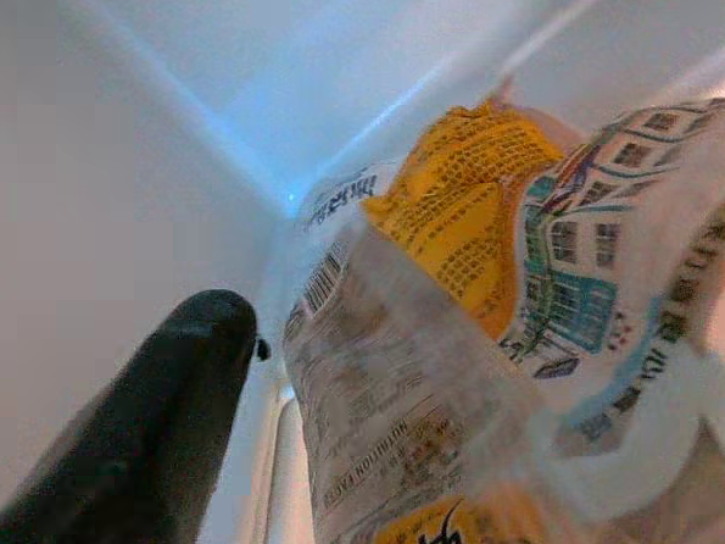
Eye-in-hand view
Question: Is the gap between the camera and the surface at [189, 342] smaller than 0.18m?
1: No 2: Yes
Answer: 2

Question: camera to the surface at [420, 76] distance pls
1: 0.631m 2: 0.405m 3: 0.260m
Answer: 3

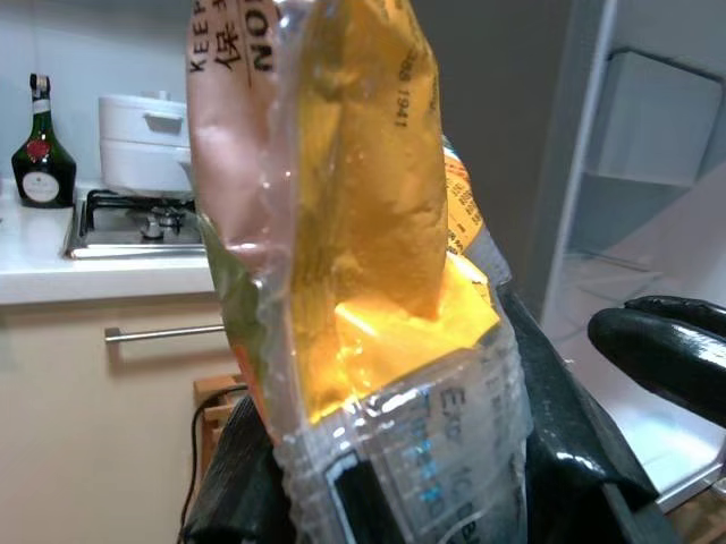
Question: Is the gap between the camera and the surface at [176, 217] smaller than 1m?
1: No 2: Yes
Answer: 2

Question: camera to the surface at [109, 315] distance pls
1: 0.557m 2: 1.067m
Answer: 1

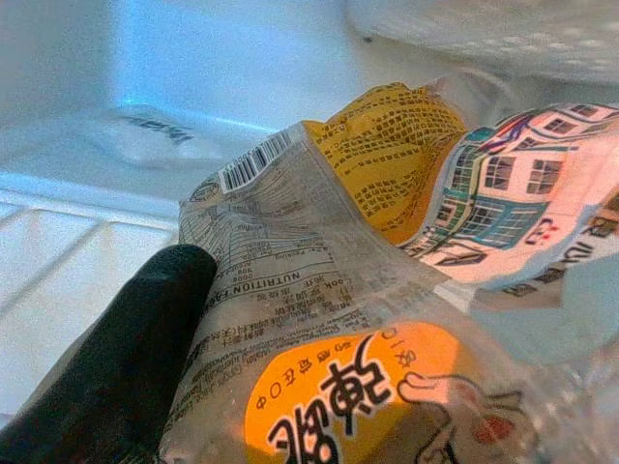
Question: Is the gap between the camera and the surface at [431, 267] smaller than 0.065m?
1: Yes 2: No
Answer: 2

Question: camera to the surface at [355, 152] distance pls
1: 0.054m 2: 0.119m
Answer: 2

